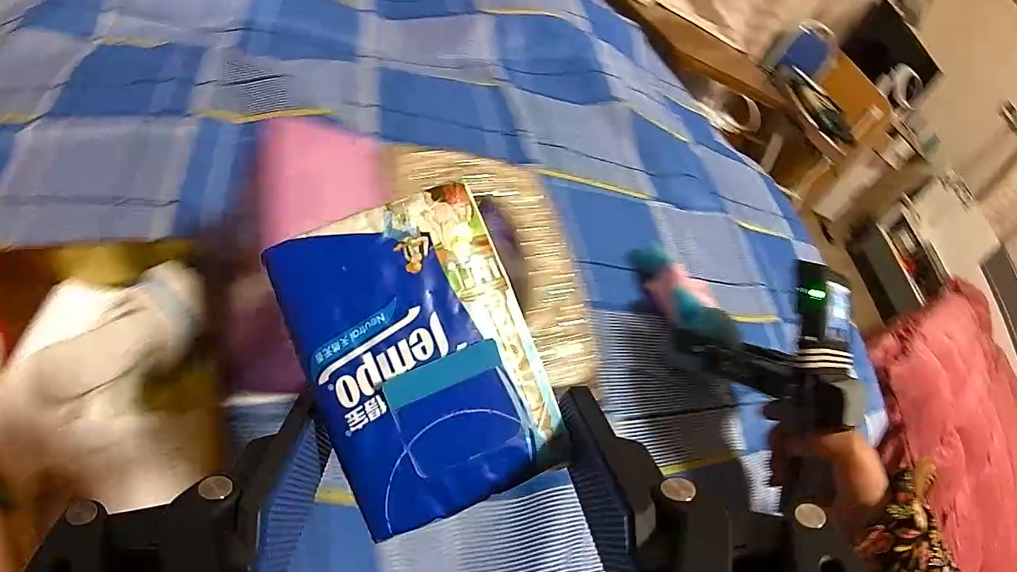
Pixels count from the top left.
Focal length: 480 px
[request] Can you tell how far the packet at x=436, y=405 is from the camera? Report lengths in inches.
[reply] 4.0 in
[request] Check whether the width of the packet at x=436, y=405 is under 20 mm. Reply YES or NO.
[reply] NO
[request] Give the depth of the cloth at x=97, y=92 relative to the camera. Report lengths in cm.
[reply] 35.1 cm
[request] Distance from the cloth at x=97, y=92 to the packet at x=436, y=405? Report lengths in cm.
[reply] 45.9 cm
